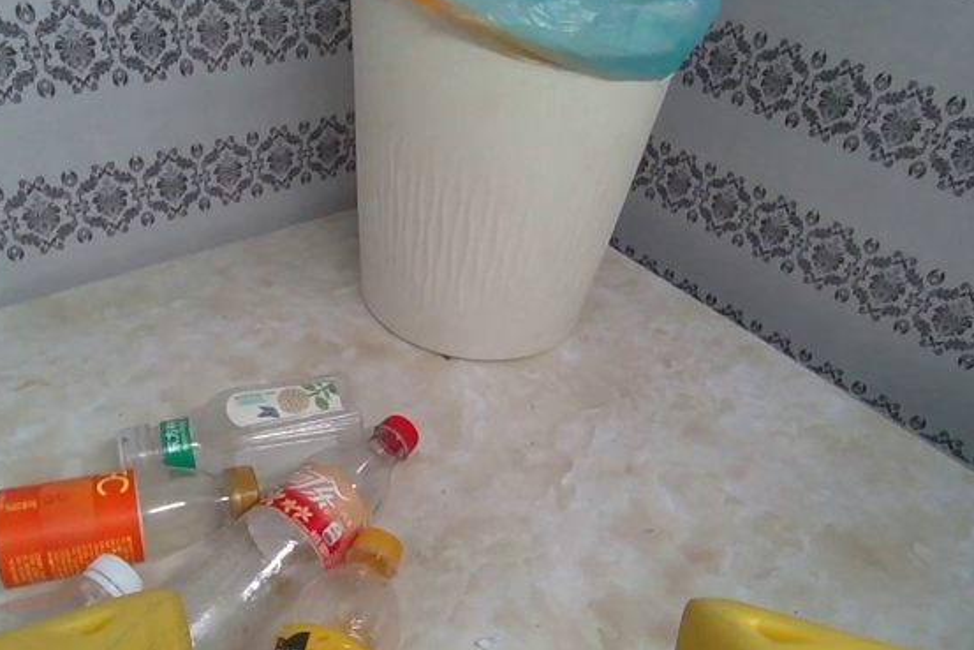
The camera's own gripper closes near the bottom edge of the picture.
- Give me the side offset to the bin at x=485, y=214, measured from the fingertips. (in m)
- I'd say 0.037 metres right.
- I need to center on the bottles at x=228, y=515. Shift left or right?
- Easy: left.
- fingertips to the bottles at x=228, y=515, forward component along the gripper's pointing direction only, in m?
- Something like 0.290 metres.
- i need the depth for the bin at x=485, y=214
(in m)
- It's about 0.509 metres away.
